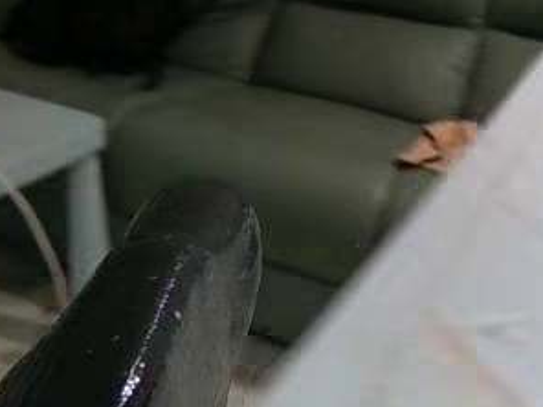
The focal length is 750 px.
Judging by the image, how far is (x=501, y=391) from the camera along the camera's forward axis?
300mm

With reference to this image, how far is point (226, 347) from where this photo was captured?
0.288ft

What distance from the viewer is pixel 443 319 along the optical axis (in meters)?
0.343

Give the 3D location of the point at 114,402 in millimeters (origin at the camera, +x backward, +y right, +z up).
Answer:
(-61, -12, -15)

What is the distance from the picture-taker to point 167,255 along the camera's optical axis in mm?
77

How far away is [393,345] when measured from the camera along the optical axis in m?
0.324

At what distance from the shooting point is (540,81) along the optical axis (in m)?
0.774

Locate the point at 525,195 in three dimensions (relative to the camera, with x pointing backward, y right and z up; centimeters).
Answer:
(-48.1, 16.9, 0.5)

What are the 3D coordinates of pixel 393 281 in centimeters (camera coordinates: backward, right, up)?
(-37.0, 6.1, -3.9)

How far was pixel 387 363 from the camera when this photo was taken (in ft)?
1.024

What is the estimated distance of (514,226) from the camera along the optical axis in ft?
1.431

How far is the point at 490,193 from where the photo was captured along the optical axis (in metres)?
0.478
